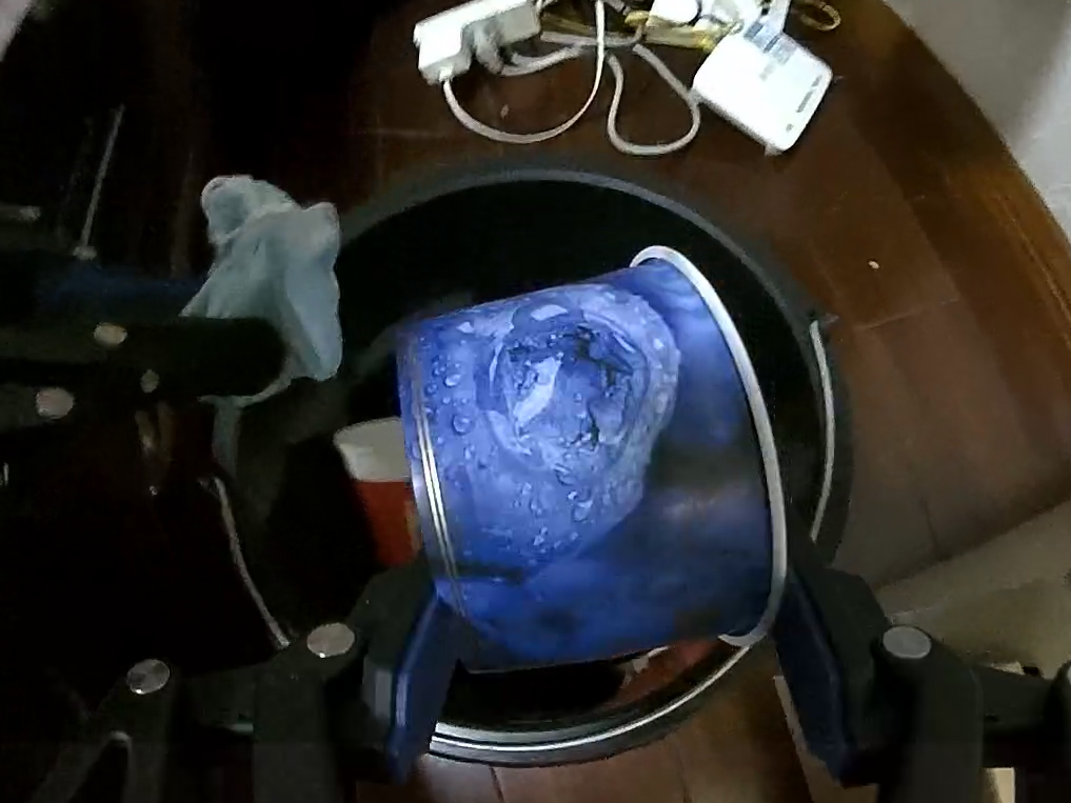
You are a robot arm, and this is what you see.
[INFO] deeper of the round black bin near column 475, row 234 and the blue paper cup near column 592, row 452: The round black bin.
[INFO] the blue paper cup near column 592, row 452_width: 5 cm.
